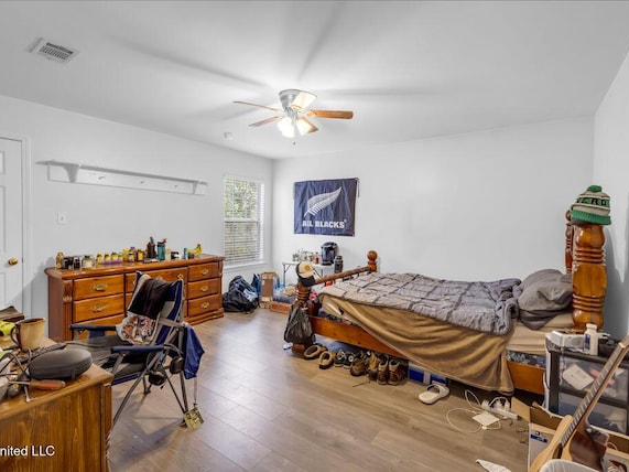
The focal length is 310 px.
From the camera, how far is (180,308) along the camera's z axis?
82.7 inches

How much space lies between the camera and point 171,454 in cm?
180

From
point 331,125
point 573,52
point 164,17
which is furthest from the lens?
point 331,125

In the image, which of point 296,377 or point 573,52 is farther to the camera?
point 296,377

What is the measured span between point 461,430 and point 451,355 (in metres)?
0.53

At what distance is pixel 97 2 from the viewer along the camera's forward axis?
5.43 ft

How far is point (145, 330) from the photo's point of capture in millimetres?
2201

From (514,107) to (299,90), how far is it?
6.90ft

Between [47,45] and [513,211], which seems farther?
[513,211]

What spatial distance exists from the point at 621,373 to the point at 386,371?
5.03 ft

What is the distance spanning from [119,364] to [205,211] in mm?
3181

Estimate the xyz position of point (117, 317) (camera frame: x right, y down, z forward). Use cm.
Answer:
(-211, 87, 329)

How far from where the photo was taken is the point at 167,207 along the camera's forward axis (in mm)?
4280

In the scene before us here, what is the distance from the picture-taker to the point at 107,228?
3.68 meters

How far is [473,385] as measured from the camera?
2439mm

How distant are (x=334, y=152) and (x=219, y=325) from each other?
3.12m

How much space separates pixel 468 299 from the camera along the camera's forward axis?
2983 mm

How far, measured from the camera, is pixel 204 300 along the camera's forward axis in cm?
419

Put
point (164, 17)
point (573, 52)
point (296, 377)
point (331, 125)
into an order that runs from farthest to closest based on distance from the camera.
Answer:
point (331, 125)
point (296, 377)
point (573, 52)
point (164, 17)

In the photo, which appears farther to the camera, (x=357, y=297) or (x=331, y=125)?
(x=331, y=125)

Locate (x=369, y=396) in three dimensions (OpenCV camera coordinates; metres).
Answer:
(0.44, 1.28, 2.50)

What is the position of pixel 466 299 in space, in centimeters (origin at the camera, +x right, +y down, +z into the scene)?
(144, 60, 298)

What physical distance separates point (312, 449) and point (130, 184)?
11.7ft
